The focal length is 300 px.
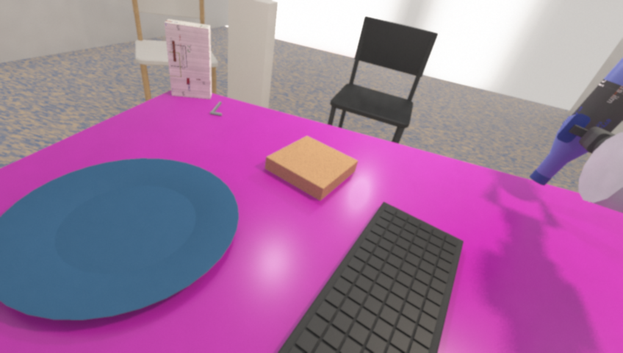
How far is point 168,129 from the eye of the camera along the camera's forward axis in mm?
572

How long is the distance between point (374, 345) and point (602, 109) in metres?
0.517

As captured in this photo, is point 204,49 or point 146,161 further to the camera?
point 204,49

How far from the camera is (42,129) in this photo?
171.4cm

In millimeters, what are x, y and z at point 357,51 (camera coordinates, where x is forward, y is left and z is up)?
(1781, -277, 755)

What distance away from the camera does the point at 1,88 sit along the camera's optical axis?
200.0 centimetres

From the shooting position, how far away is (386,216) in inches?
17.61

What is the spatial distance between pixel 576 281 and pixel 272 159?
0.493 meters

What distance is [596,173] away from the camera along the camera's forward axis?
0.346m

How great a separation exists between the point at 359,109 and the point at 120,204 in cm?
134.0

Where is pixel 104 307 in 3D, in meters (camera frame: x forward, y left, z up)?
(0.275, 0.193, -0.122)

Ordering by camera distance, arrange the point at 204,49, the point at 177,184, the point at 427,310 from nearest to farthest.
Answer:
the point at 427,310, the point at 177,184, the point at 204,49

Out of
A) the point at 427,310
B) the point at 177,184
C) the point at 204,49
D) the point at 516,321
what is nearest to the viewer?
the point at 427,310

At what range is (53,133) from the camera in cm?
169.9

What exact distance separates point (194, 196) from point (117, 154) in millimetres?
171

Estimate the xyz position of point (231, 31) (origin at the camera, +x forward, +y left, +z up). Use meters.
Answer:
(1.463, 0.399, 0.715)

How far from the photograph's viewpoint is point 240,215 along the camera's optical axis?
16.57 inches

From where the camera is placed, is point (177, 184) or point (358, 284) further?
point (177, 184)

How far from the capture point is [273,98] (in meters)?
2.678

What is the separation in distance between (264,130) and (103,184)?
31.3 cm

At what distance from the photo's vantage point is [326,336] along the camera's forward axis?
286 mm

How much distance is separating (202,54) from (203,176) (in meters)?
0.345

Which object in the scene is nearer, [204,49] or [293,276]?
[293,276]
